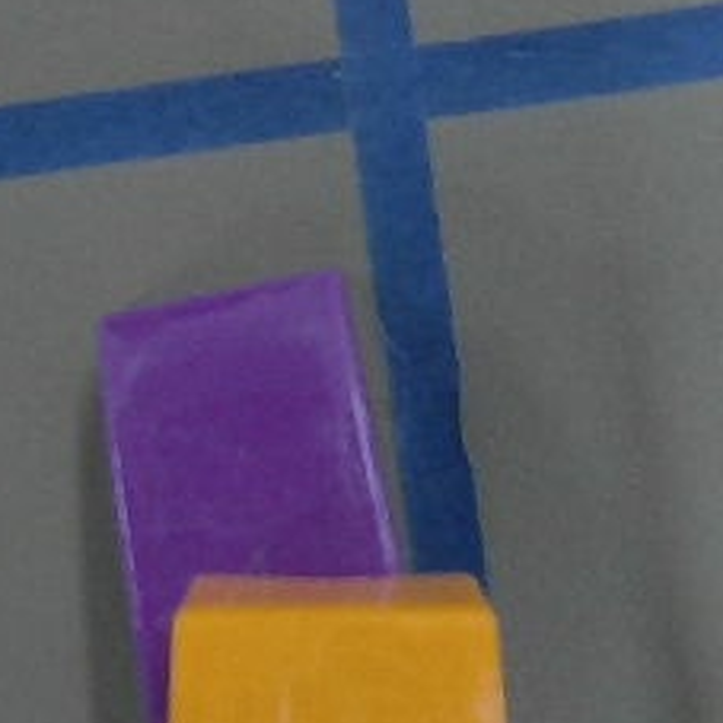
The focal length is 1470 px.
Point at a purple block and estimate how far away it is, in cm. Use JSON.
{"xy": [237, 402], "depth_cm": 17.6}
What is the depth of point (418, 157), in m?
0.198
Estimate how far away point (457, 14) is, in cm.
19.8
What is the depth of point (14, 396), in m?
0.202
